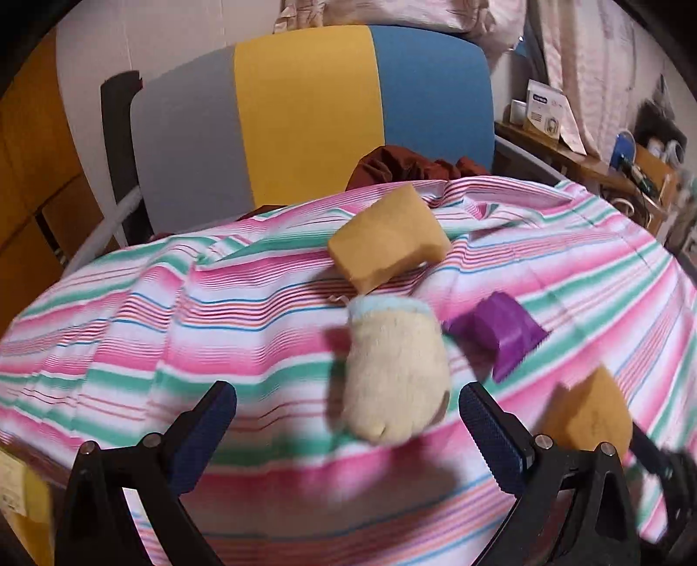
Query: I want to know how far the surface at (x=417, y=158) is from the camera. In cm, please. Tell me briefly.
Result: Depth: 43.4 cm.
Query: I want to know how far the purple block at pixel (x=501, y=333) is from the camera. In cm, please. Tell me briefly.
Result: Depth: 14.3 cm.
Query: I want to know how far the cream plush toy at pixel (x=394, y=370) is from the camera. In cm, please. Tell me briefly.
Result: Depth: 11.6 cm.
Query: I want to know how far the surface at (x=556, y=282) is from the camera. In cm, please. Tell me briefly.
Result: Depth: 20.6 cm.
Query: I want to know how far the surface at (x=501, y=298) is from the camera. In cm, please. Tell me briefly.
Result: Depth: 15.7 cm.
